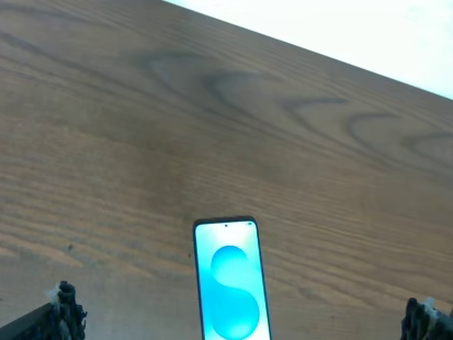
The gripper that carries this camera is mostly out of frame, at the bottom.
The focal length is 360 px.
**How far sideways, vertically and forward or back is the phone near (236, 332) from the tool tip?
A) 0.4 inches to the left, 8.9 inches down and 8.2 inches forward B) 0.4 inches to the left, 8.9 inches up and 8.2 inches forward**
A)

